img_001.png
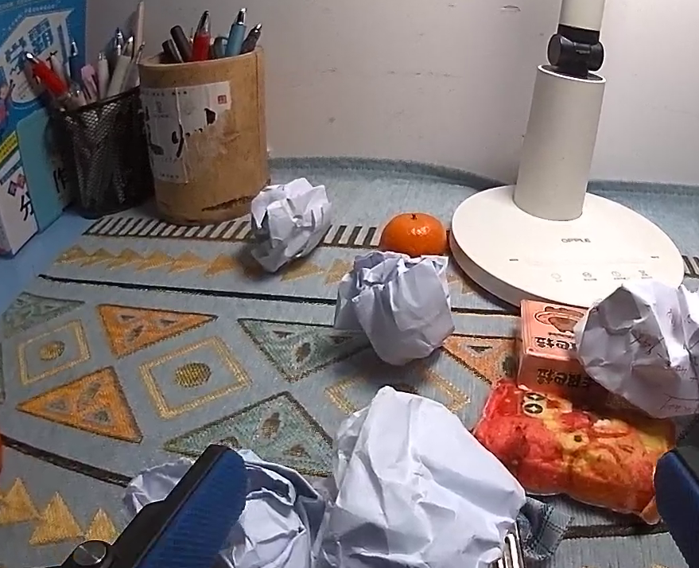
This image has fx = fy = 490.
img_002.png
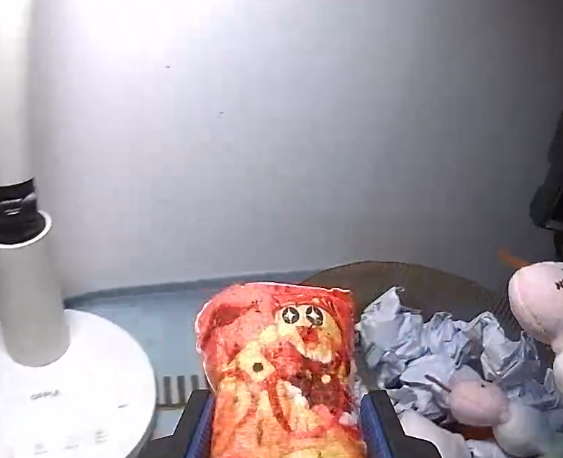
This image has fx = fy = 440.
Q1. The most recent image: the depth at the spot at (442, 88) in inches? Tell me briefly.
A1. Maybe 13.2 inches.

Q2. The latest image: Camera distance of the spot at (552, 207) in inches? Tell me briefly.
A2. Maybe 11.2 inches.

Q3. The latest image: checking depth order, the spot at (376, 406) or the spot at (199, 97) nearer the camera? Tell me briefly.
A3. The nearer one is the spot at (376, 406).

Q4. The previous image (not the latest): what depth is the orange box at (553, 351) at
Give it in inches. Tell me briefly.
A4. The orange box at (553, 351) sits about 7.6 inches away.

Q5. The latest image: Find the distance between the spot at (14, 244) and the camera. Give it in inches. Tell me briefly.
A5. 8.8 inches.

